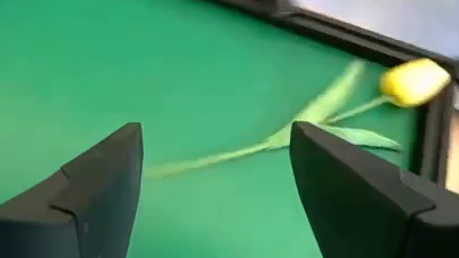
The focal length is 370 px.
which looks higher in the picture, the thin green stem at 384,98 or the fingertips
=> the thin green stem at 384,98
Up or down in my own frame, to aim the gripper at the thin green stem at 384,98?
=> down
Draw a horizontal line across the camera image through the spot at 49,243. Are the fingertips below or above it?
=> above
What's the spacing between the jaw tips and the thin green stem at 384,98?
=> about 293 millimeters
